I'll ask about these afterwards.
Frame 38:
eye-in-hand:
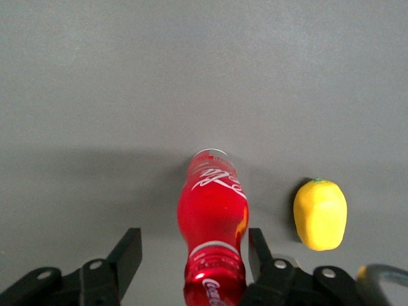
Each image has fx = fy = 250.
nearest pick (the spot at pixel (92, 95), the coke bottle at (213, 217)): coke bottle at (213, 217)
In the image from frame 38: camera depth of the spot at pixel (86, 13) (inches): 9.6
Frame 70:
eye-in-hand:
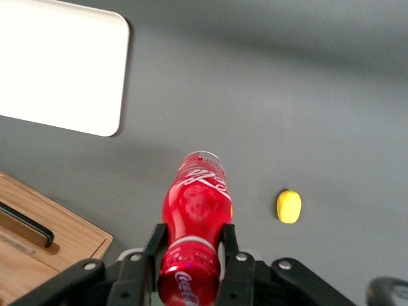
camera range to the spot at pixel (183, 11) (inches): 20.1
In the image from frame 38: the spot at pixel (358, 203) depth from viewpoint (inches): 11.7
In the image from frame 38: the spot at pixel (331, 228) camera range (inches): 10.2
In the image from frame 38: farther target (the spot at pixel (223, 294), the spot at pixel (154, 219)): spot at pixel (154, 219)
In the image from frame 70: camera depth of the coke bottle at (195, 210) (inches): 5.7
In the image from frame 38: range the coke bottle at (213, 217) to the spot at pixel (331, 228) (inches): 7.1
